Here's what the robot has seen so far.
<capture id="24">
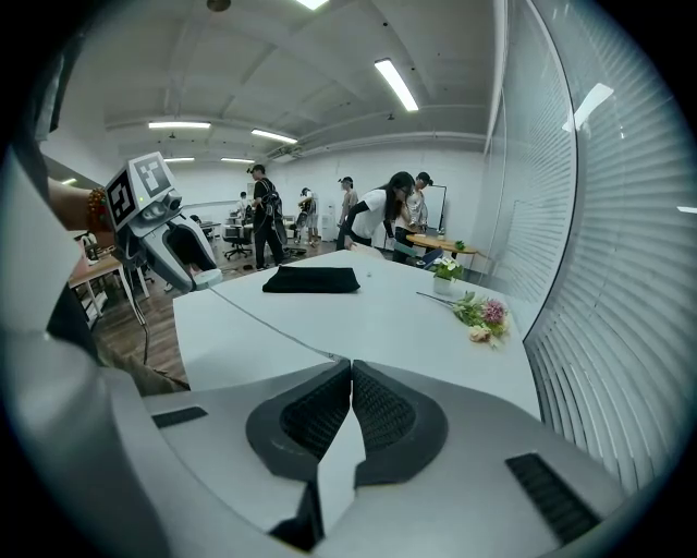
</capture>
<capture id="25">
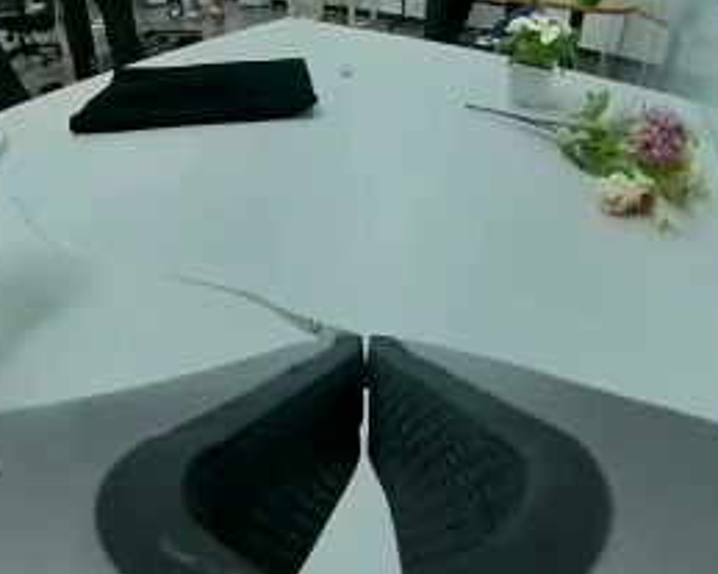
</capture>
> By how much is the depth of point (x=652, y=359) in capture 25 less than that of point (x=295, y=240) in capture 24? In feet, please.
13.8 ft
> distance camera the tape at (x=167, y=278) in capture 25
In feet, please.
1.1 ft
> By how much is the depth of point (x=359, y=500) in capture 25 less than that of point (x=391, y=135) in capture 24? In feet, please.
8.3 ft
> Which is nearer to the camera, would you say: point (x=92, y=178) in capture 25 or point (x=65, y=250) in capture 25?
point (x=65, y=250) in capture 25
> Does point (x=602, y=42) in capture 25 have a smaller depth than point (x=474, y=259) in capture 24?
no
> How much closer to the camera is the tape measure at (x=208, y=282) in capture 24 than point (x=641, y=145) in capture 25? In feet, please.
0.6 ft
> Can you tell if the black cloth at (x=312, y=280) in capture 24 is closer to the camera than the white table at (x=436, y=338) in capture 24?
no
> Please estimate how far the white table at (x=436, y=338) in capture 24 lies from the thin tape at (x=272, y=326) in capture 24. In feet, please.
1.4 ft
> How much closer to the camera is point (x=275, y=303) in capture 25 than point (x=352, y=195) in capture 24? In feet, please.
8.7 ft
